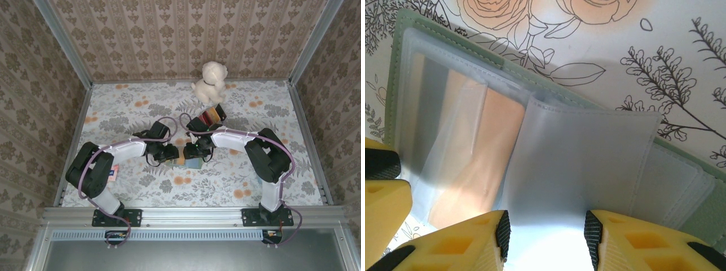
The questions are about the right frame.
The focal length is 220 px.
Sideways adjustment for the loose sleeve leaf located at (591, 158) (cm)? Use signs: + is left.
-1.5
